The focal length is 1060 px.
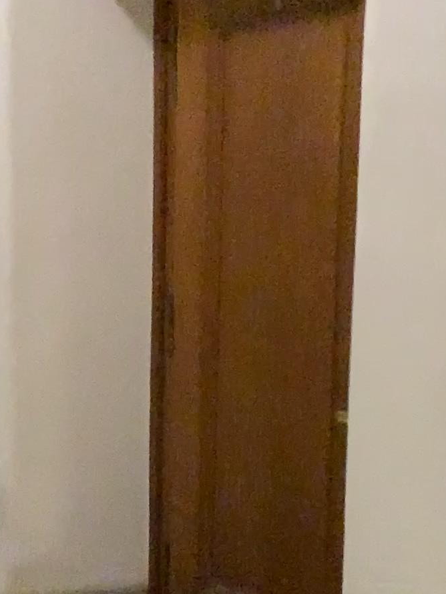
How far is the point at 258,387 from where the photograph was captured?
3400 mm

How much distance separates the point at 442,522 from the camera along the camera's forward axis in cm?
212

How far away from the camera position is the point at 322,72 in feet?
10.5

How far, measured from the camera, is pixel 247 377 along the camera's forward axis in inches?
135

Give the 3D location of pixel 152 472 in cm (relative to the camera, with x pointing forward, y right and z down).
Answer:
(385, -26, 64)

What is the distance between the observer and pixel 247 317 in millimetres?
3438

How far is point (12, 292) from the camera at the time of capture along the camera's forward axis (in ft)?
12.0

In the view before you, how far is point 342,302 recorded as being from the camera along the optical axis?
10.2ft

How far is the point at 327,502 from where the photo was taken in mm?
3166

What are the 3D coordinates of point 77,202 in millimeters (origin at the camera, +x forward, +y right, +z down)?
(3699, -498, -322)

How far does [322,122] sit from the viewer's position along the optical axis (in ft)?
10.5
